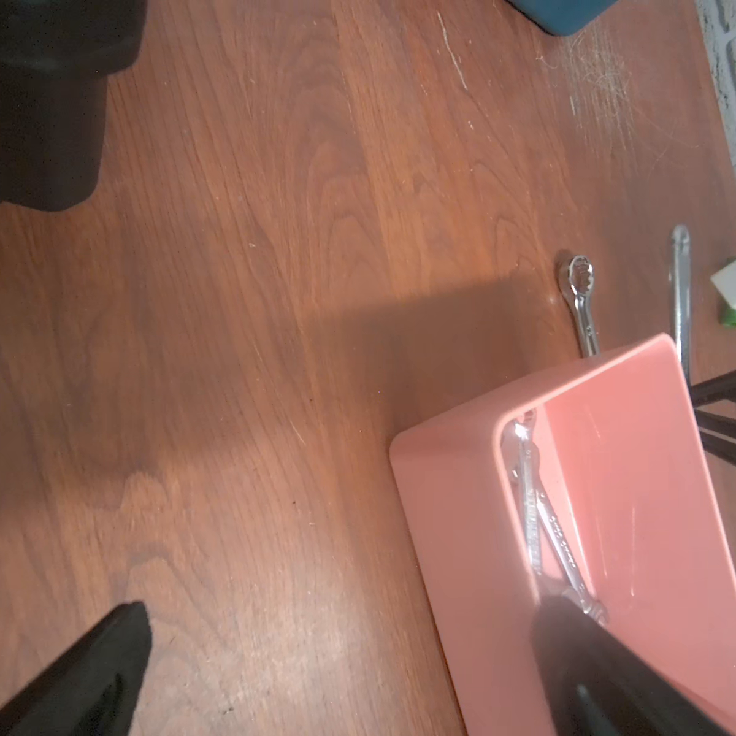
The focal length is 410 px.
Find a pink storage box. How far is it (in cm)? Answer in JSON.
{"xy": [626, 479], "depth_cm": 26.1}
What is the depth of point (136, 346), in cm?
17.3
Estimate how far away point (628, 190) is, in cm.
39.4
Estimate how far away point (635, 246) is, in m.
0.39
